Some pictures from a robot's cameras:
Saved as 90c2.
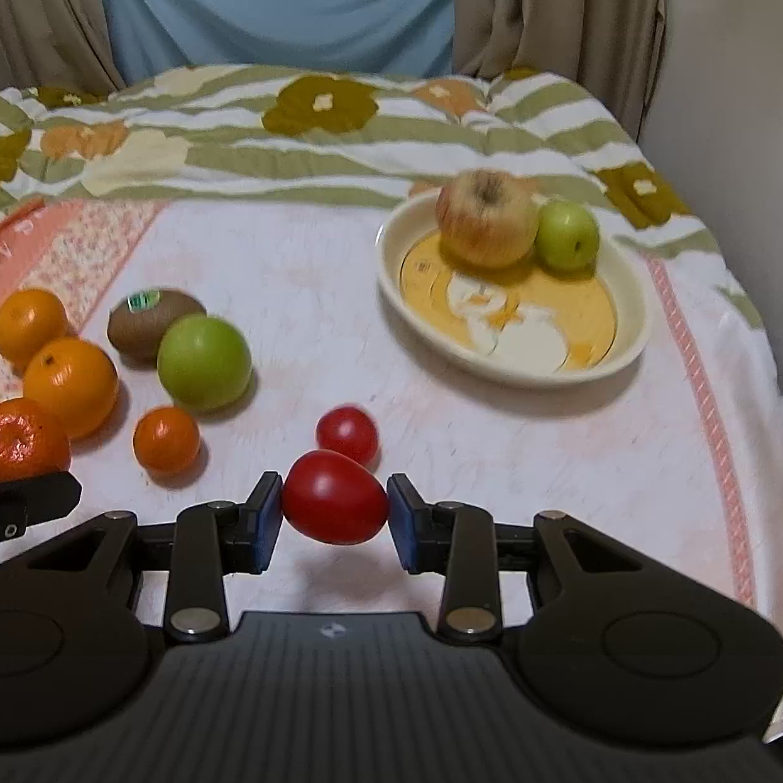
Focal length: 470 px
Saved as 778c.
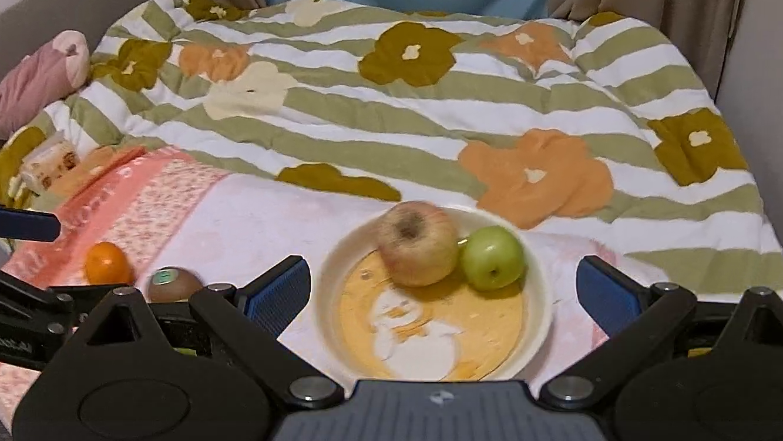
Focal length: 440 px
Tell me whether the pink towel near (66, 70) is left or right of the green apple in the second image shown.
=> left
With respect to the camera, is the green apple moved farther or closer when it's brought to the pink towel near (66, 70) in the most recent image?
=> farther
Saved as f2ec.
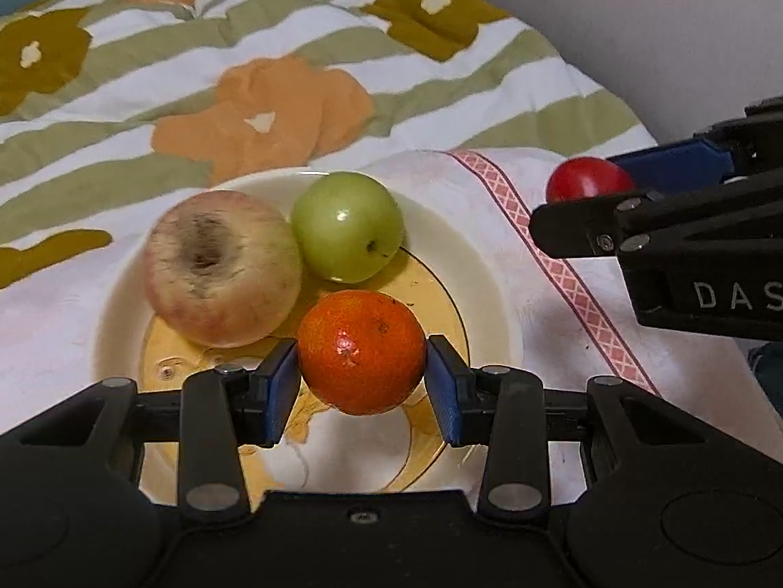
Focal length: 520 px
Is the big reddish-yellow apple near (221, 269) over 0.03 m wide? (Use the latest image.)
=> yes
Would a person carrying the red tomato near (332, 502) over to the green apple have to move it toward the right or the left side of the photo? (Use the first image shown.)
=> left
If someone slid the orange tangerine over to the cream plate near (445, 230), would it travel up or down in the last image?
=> up
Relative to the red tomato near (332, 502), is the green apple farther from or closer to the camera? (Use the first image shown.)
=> farther
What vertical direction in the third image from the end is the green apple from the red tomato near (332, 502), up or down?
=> up
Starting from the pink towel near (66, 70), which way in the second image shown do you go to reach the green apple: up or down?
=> down
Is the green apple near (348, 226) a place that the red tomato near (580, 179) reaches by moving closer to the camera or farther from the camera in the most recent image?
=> farther
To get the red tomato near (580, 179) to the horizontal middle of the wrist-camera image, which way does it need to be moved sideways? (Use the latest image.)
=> left
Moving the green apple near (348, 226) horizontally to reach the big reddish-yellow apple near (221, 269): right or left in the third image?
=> left
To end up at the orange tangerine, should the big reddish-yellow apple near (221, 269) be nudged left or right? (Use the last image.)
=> right
